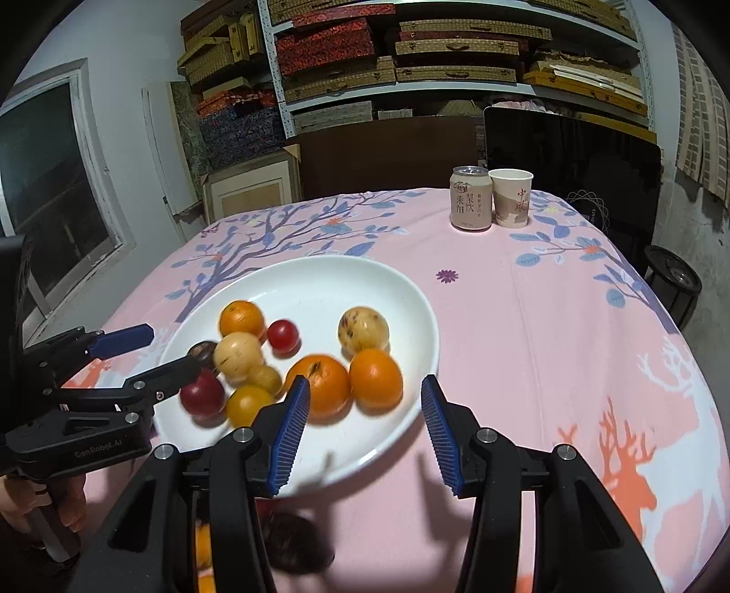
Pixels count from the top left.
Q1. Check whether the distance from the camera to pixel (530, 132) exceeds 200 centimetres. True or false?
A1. False

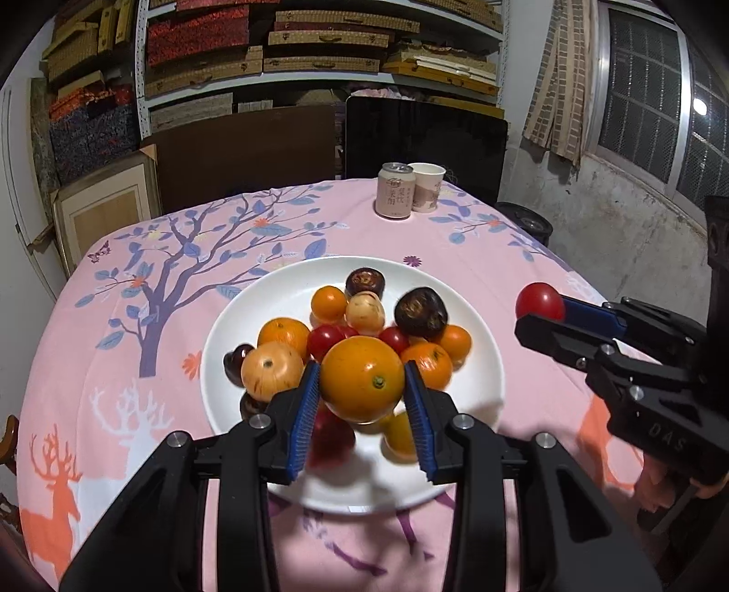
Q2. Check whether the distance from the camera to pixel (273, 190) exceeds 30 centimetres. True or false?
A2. True

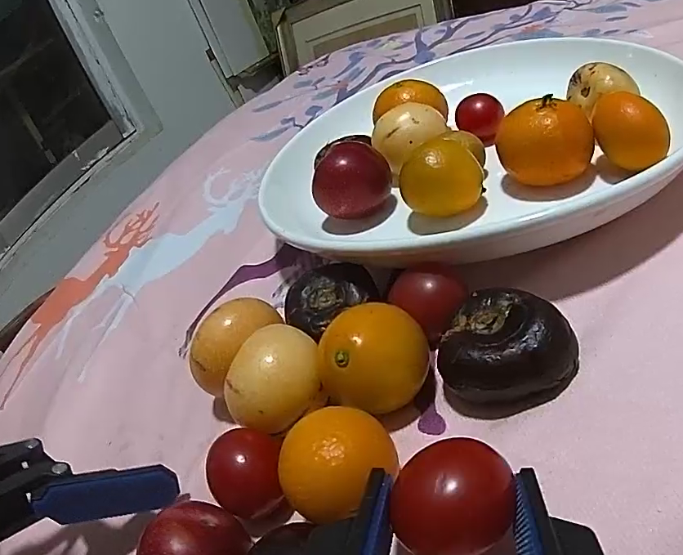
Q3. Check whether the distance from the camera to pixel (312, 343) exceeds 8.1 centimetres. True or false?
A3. True

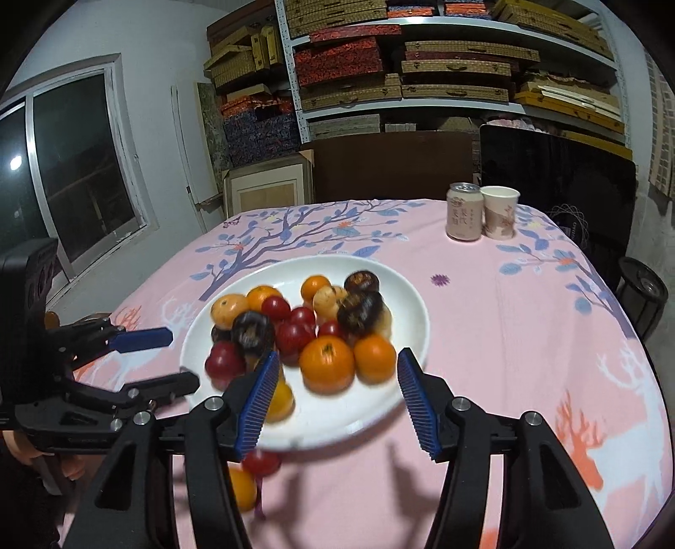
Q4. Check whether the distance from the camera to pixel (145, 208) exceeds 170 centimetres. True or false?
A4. False

